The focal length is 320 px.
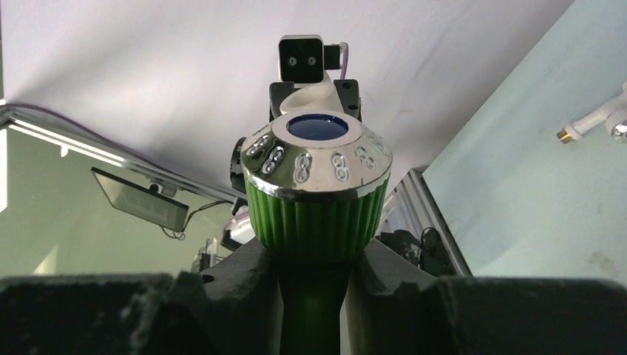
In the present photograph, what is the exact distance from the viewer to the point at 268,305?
8.4 cm

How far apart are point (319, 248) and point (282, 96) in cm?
20.5

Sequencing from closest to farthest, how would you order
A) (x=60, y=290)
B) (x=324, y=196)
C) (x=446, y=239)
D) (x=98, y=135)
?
(x=60, y=290)
(x=324, y=196)
(x=446, y=239)
(x=98, y=135)

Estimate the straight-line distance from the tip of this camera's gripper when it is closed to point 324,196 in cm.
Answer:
8.1

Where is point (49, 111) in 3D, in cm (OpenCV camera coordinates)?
(-61.0, -15.2, 71.8)

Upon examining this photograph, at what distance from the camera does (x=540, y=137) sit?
1.717ft

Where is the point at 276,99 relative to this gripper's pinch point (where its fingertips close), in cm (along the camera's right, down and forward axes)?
(-3.1, -8.2, 11.2)

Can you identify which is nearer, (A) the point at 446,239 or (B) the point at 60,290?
(B) the point at 60,290

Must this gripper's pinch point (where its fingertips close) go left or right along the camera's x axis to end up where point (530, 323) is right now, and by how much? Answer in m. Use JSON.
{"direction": "right", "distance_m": 0.022}

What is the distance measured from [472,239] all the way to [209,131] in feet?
2.005

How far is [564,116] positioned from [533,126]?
1.98 inches

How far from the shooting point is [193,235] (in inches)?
40.30

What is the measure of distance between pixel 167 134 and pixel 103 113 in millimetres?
145

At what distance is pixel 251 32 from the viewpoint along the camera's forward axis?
0.632 metres

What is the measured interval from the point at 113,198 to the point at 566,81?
99.5 cm

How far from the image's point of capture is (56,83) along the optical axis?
0.682 metres

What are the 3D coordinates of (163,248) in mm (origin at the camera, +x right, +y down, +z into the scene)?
(-526, 241, 1087)

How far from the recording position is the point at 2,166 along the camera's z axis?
2.575 feet

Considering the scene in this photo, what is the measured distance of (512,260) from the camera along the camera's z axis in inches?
19.23

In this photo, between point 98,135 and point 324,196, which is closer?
point 324,196

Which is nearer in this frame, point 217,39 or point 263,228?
point 263,228

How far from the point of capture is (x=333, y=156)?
72mm

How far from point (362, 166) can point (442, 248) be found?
60.8cm

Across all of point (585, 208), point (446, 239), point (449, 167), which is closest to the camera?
point (585, 208)

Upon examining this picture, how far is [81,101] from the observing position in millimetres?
707

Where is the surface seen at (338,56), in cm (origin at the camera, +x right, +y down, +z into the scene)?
(2.1, -11.6, 30.4)

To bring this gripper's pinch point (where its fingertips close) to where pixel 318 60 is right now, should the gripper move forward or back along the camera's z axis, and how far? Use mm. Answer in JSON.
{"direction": "forward", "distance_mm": 148}
